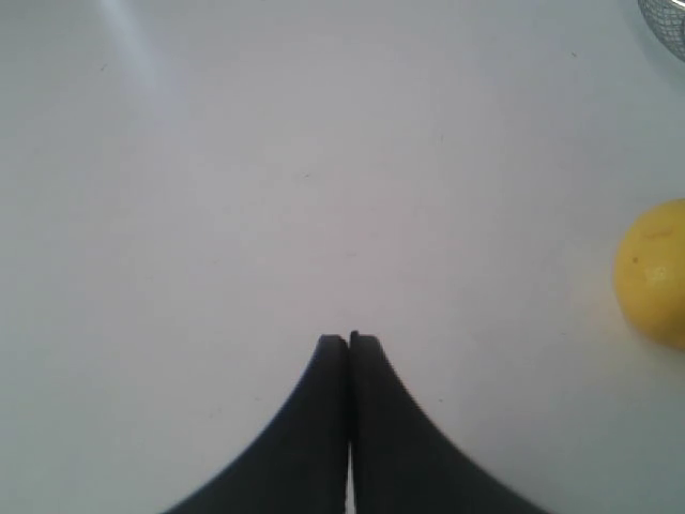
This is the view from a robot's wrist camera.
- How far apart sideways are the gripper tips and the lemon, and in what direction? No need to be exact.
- 11 cm right, more or less.
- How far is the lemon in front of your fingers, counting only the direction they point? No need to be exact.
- 8 cm from the fingertips.
